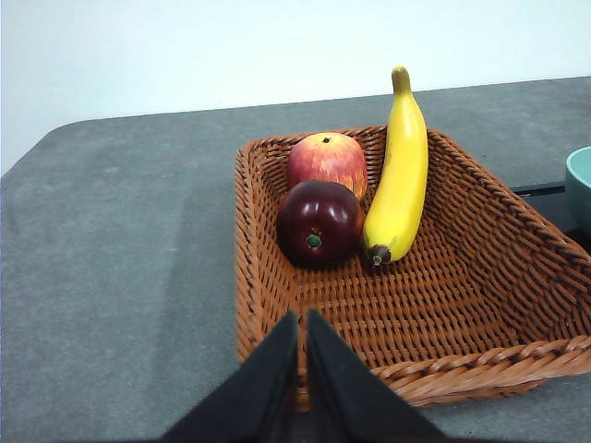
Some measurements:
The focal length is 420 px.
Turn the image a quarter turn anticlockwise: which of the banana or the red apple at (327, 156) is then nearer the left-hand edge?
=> the red apple
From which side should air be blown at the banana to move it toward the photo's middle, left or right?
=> right
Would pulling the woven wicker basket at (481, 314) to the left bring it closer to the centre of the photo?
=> yes
